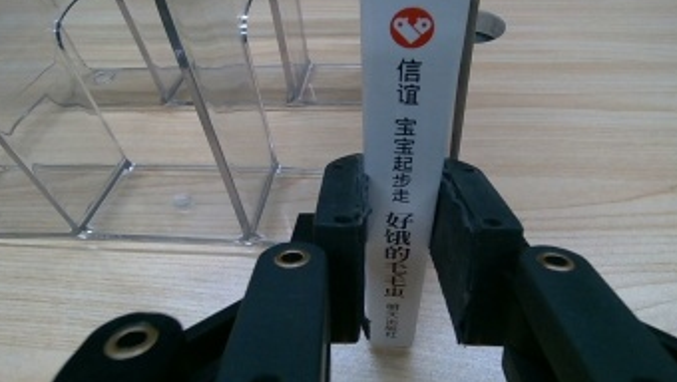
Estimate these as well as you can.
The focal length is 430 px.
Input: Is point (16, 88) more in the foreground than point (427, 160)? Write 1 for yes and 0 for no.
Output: 0
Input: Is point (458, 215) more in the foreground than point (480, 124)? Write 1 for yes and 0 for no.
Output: 1
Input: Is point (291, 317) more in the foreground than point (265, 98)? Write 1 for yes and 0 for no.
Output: 1
